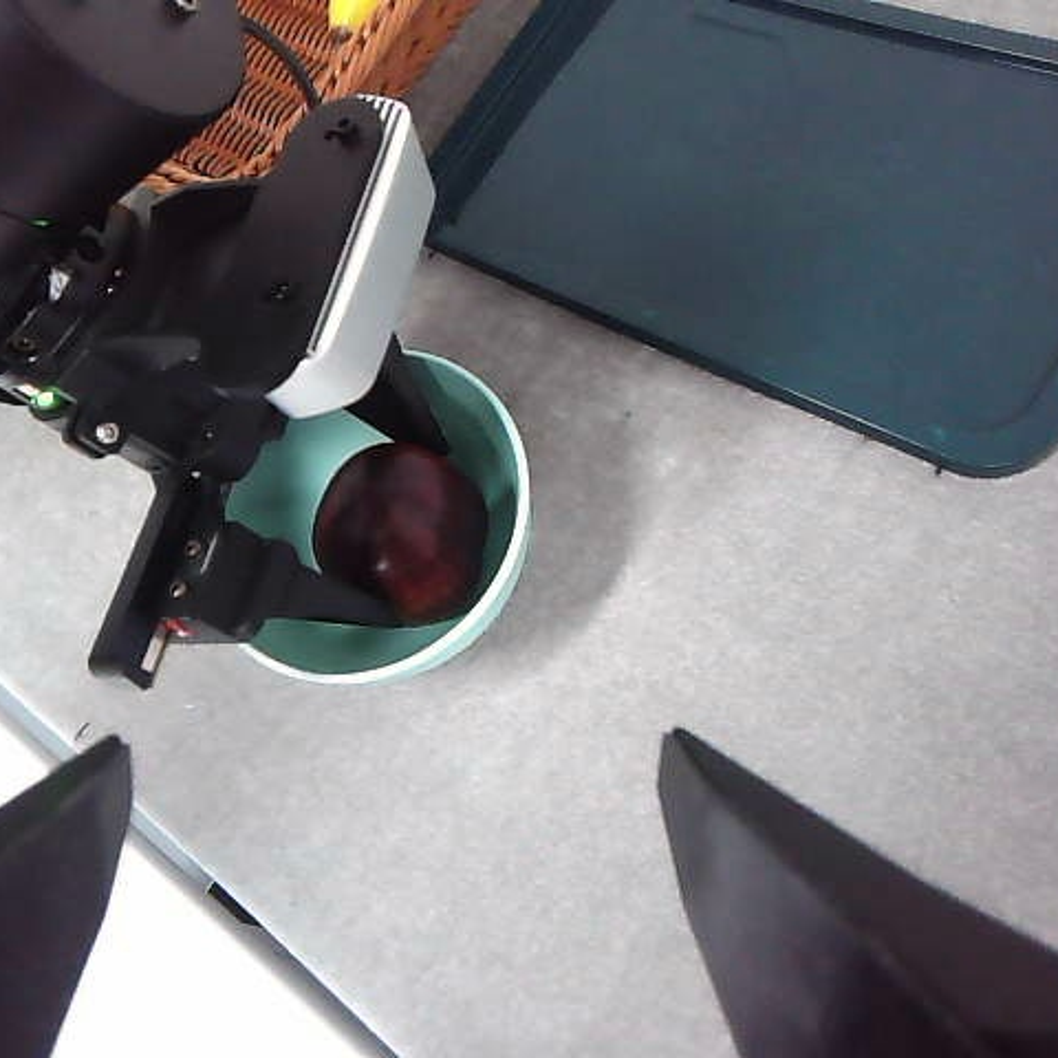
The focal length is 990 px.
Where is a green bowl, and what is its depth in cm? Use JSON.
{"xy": [276, 497], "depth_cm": 36.6}
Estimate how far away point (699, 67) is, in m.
0.411
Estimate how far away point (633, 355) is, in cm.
37.8
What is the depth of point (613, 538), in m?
0.355
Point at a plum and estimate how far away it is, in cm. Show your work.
Position in the image: (404, 519)
Endpoints: (330, 481), (478, 573)
Span in pixels = √((478 − 330)² + (573 − 481)²) = 174 px
Physical span ≈ 5.8 cm
Distance from the camera = focal length × physical span / span in pixels = 990 × 5.8 / 174 = 33.0 cm
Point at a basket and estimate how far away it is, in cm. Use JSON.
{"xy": [389, 54], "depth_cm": 42.3}
